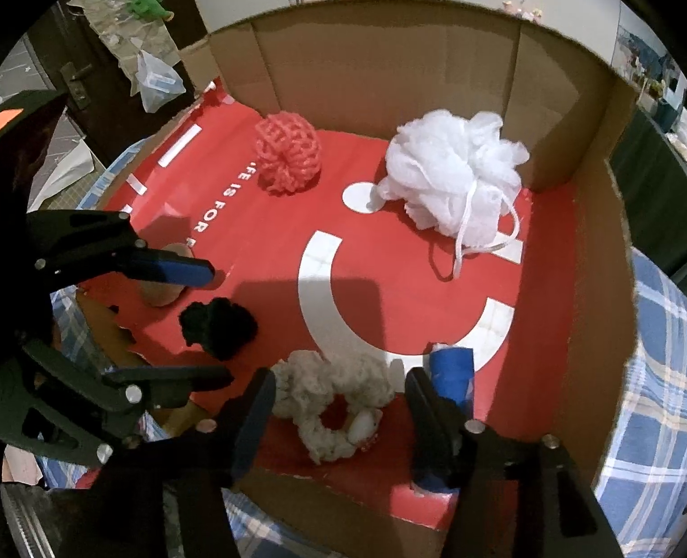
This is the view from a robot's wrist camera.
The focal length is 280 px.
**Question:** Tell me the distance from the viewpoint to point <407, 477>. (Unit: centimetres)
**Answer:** 11.0

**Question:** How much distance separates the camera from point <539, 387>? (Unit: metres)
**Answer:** 0.106

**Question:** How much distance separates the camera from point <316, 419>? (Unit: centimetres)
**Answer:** 11.0

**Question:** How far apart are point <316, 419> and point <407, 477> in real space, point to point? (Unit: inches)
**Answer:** 2.3

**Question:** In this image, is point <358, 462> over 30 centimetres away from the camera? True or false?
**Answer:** false

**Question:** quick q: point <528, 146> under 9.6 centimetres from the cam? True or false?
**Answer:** false

